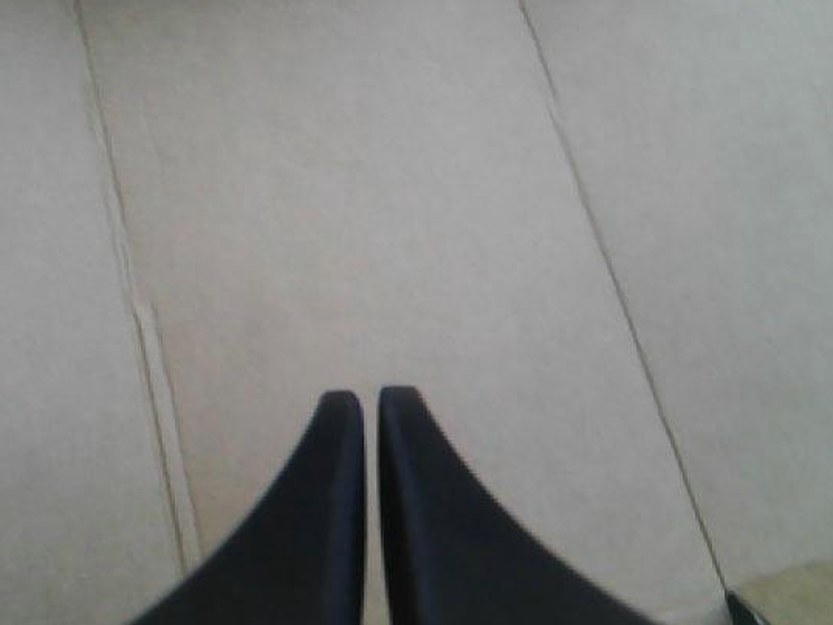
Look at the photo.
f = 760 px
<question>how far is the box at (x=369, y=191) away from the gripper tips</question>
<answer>My estimate: 0.202 m.</answer>
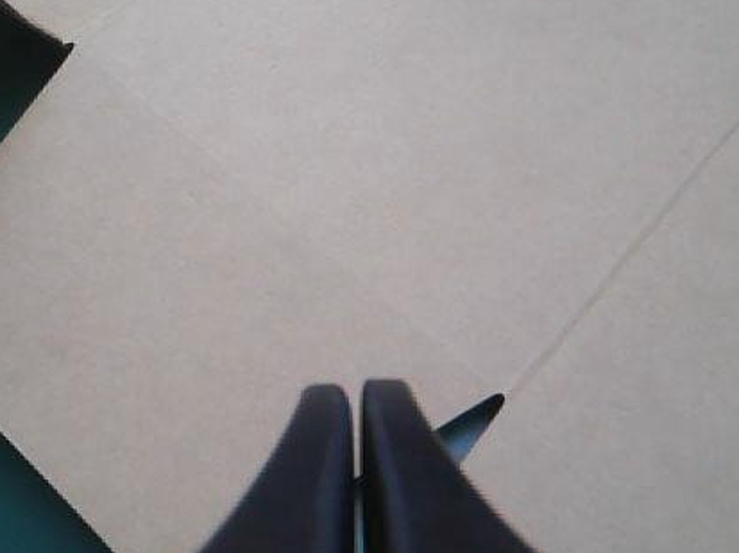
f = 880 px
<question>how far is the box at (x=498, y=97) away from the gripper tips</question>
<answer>My estimate: 0.239 m.</answer>
